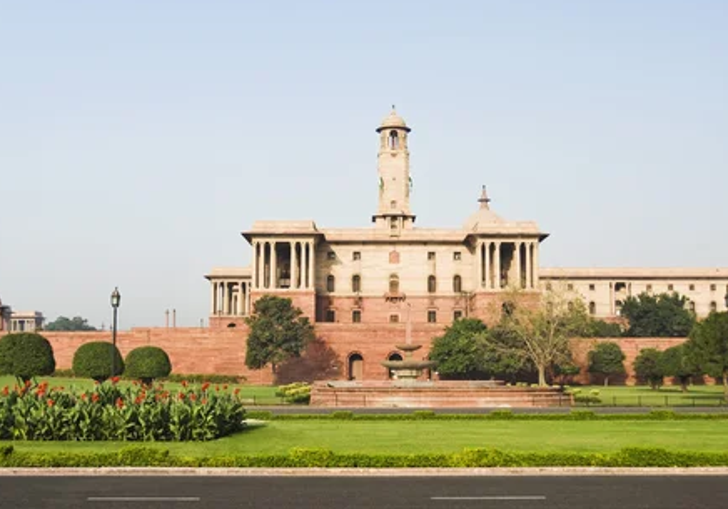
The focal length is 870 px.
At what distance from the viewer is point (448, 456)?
17.6 meters

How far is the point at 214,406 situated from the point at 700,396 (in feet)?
120

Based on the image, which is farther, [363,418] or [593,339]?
[593,339]

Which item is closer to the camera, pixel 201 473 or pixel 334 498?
pixel 334 498

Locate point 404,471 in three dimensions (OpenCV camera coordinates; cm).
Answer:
(81, 431, 1710)

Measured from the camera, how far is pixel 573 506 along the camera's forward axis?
12853mm

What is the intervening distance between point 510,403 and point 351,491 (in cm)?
2731

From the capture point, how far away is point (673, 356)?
65579 millimetres

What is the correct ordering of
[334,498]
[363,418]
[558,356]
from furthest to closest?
[558,356] → [363,418] → [334,498]

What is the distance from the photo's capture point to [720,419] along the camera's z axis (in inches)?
1207

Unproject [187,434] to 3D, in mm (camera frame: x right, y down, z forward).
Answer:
(-4418, 4537, 21851)

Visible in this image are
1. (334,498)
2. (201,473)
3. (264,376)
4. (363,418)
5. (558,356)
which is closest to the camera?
(334,498)

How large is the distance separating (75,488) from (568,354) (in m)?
59.9

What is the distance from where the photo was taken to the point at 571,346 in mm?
72997

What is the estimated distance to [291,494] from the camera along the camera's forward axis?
565 inches

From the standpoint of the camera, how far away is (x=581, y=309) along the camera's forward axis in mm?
69134

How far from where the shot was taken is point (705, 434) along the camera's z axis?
953 inches

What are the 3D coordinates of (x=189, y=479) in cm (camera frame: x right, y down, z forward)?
(-329, 426, 1642)

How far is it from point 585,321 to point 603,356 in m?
7.90

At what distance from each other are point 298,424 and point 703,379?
188 ft

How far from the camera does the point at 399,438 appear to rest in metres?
23.2

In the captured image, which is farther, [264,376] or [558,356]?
[264,376]

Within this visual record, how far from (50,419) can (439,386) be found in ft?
77.5
